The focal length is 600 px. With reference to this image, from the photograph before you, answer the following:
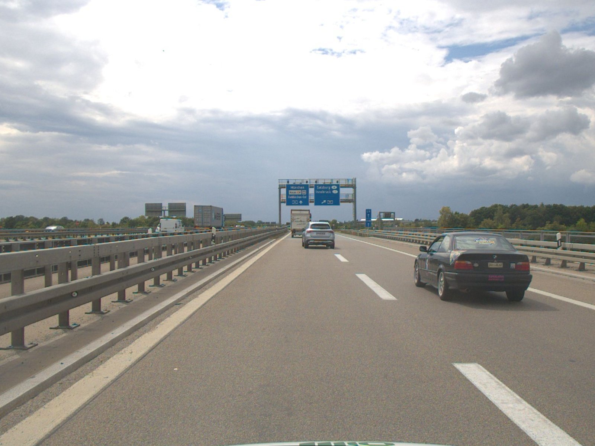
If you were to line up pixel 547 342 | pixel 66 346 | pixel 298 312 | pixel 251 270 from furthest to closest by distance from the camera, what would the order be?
pixel 251 270 → pixel 298 312 → pixel 547 342 → pixel 66 346

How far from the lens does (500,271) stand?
35.0 feet

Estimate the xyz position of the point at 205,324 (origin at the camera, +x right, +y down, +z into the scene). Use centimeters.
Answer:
(-137, 143, 895)

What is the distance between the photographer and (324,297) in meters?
12.0

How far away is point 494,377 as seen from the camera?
5.89m

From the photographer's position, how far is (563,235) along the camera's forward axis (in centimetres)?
2022

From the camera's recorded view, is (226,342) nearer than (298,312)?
Yes

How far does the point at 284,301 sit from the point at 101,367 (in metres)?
5.56

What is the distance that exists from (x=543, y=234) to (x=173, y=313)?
62.7 feet

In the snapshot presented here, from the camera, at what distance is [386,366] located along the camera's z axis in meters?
6.32

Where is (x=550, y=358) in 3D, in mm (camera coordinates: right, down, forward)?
(2857, 1464, 6706)

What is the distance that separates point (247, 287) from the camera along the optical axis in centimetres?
1401

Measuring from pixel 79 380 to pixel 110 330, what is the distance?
2.18 metres

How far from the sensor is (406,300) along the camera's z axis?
11852 millimetres

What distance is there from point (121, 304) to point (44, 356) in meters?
3.84

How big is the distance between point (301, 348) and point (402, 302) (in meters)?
4.70

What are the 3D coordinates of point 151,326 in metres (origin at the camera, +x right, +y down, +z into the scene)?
(-2.09, 1.42, 8.68)

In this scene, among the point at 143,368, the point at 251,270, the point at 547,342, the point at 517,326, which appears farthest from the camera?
the point at 251,270

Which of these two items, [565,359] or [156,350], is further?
[156,350]

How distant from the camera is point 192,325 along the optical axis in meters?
8.84

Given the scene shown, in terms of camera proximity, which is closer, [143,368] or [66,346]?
[143,368]

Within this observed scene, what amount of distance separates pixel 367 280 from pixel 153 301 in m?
6.68

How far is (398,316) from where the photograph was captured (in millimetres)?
9719
